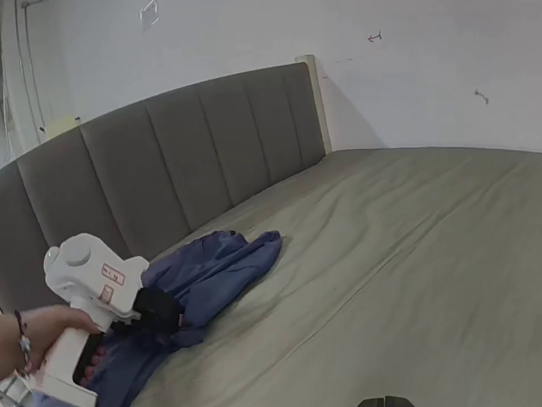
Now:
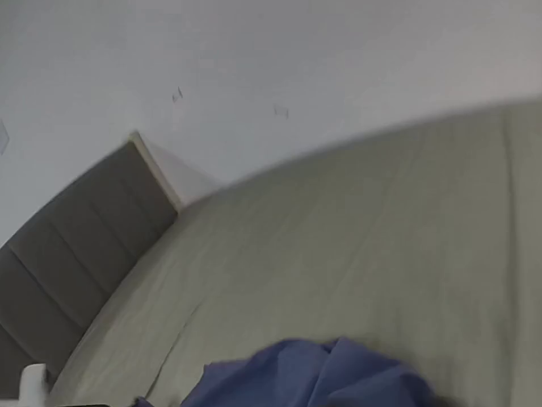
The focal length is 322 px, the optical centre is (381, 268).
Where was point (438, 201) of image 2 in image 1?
out of view
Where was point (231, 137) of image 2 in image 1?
[417, 101]
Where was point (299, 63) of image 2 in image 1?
[518, 59]
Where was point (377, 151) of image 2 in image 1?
out of view
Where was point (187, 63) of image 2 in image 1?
[397, 10]
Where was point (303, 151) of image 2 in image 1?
[486, 144]
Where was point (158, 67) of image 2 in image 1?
[362, 2]
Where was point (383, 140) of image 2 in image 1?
out of view
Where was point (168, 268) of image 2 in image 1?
[330, 202]
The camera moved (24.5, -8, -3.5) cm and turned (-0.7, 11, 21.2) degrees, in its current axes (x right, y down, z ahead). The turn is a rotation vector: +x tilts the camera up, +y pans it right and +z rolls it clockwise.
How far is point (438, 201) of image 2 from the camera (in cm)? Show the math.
In image 1: out of view, so can't triangulate
Depth ≈ 50.1 cm
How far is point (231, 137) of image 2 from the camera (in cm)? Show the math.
In image 1: (417, 101)
Lens distortion: too large to triangulate
Depth ≈ 97.8 cm
